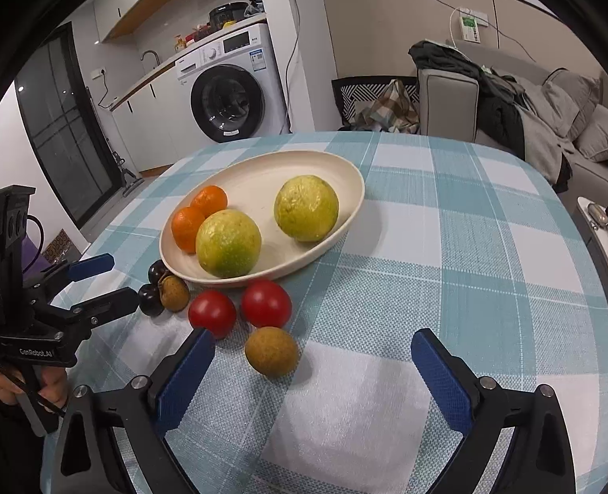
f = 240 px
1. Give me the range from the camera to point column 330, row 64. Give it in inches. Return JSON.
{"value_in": 49.5}
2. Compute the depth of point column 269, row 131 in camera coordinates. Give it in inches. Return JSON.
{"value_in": 49.8}
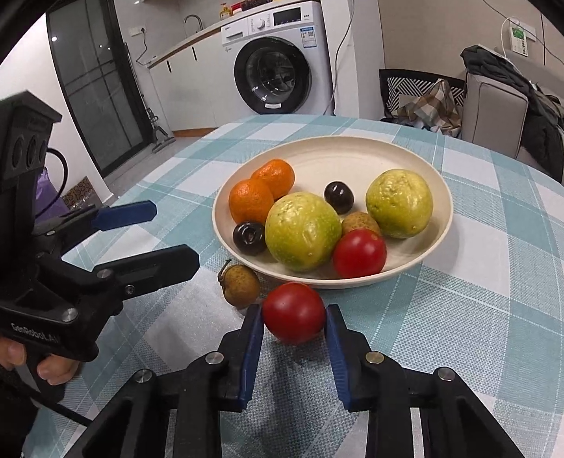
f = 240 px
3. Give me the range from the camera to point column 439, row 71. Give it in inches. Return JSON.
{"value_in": 41.6}
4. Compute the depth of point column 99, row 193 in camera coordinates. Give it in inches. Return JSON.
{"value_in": 52.7}
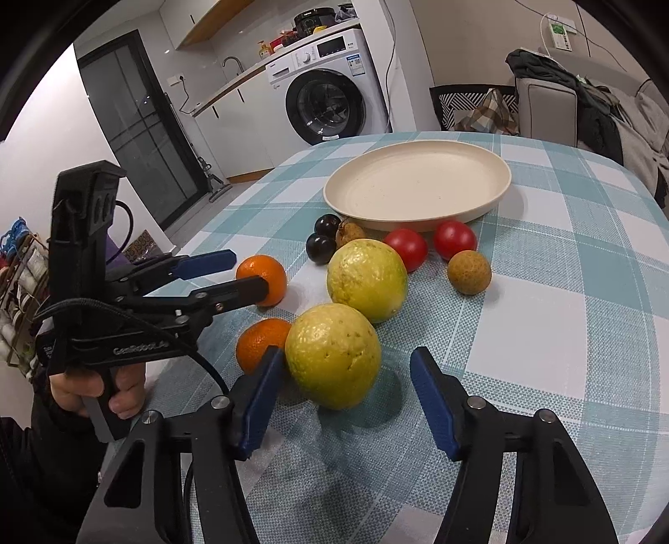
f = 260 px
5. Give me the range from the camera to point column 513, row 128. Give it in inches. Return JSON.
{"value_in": 41.5}
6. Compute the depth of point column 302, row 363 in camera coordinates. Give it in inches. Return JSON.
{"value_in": 4.2}
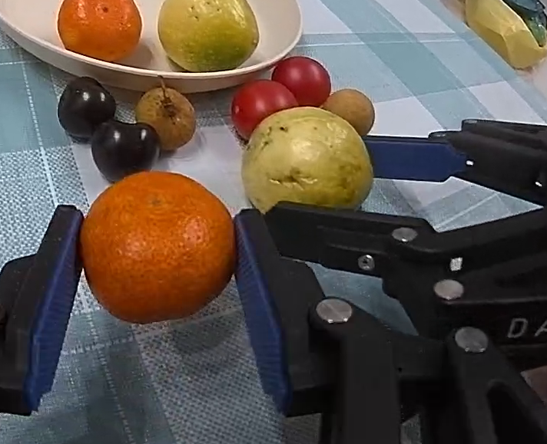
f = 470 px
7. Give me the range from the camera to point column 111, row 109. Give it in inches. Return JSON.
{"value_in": 8.9}
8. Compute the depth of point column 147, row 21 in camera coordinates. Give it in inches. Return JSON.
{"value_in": 12.1}
